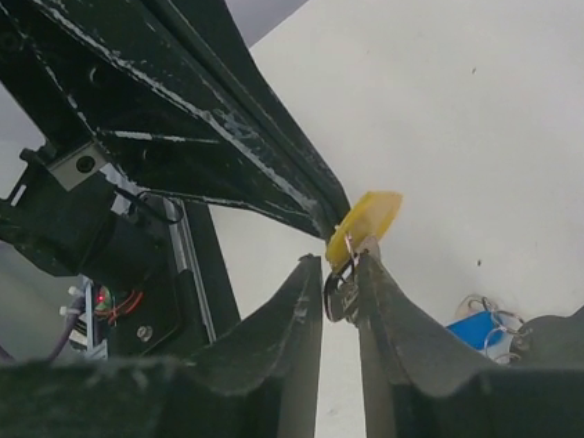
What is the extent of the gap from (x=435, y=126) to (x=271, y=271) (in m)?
0.178

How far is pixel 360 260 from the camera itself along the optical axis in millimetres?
138

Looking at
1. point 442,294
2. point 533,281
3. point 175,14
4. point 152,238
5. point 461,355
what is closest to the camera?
point 461,355

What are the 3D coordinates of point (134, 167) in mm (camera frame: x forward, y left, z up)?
(179, 50, 17)

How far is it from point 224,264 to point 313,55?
25.3cm

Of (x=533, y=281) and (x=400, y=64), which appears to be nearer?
(x=533, y=281)

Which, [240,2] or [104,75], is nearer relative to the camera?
[104,75]

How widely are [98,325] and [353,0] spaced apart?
1.433 ft

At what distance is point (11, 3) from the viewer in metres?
0.143

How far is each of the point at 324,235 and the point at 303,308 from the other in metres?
0.040

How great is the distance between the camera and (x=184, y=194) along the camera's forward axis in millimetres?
172

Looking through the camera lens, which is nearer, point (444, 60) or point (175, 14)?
point (175, 14)

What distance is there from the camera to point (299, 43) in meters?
0.616

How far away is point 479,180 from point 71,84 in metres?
0.291

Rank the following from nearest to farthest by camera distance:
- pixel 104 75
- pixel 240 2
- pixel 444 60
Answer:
pixel 104 75 < pixel 444 60 < pixel 240 2

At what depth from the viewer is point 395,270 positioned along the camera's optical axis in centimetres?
37.6

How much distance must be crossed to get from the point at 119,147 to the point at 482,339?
0.233 metres

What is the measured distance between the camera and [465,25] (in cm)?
46.7

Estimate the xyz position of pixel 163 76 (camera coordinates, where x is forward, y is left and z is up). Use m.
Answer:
(0.135, 0.031, 0.035)

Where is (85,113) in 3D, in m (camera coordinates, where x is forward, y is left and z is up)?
(0.165, 0.061, 0.031)

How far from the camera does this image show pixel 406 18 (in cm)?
52.2

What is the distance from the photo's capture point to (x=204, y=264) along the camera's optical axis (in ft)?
1.650

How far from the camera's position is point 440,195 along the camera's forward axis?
15.20 inches
